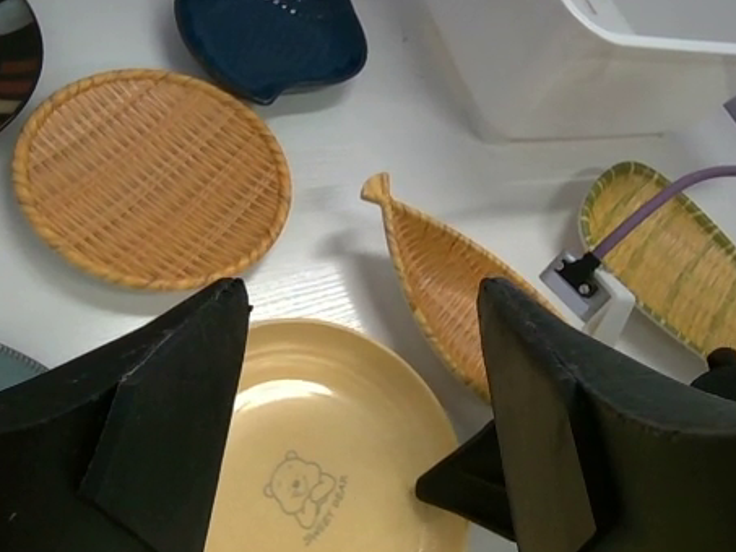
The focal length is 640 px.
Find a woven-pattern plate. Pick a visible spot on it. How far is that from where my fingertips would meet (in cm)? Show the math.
Where the fingertips would meet: at (359, 289), depth ≈ 14.9 cm
Woven-pattern plate: at (150, 177), depth ≈ 42.9 cm
Ahead = object depth - fingertip depth = 42.9 - 14.9 = 28.0 cm
Right of the fingertips ≈ -15.3 cm
Down from the fingertips ≈ -4.5 cm
Total distance = √(ahead² + right² + down²) = √(28.0² + (-15.3)² + (-4.5)²) = 32.2 cm
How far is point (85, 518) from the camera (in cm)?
7.1
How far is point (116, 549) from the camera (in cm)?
7.9
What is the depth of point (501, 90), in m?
0.55
